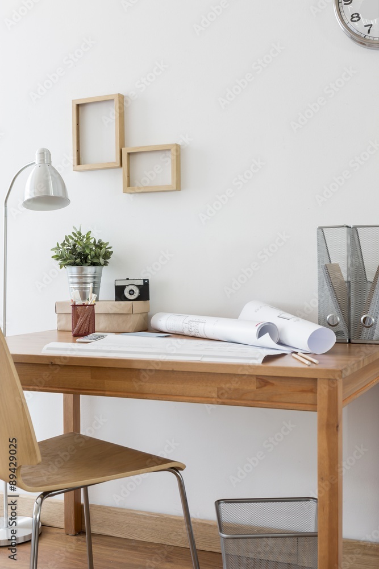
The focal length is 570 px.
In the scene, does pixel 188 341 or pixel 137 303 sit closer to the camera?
pixel 188 341

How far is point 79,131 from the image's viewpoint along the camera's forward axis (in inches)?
83.4

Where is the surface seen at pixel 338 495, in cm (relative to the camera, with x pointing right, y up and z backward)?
(30, -42, -113)

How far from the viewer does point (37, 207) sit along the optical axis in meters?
1.88

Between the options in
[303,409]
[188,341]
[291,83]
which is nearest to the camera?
[303,409]

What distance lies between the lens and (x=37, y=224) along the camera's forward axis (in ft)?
7.25

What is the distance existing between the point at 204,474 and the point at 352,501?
1.62ft

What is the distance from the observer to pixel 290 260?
182 centimetres

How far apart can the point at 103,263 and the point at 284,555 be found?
3.57 ft

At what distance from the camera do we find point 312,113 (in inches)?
70.2

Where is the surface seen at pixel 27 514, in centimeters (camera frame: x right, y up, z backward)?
(-63, -89, -220)

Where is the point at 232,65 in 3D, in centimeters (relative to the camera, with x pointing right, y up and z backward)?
(14, 73, -188)

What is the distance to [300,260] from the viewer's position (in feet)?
5.94

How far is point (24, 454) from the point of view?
1.13m

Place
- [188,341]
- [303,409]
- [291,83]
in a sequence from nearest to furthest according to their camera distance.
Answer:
[303,409] < [188,341] < [291,83]

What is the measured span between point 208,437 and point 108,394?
2.27 ft

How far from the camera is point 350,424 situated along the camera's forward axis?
1.75m

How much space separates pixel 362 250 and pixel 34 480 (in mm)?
1041

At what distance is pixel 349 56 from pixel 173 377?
1.14 meters

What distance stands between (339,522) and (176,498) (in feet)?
3.10

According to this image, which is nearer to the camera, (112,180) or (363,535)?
(363,535)

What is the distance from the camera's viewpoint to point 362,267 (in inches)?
62.3

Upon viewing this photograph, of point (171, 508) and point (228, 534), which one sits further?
point (171, 508)
